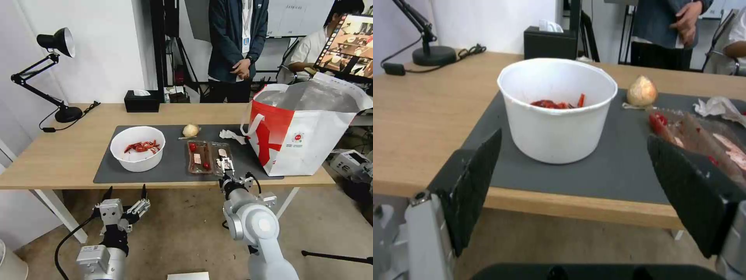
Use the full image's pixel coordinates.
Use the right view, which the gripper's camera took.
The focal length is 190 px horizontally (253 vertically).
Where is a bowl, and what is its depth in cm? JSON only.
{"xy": [555, 116], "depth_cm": 28.1}
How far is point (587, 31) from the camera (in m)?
2.447
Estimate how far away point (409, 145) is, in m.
0.360
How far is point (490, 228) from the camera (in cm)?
114.1
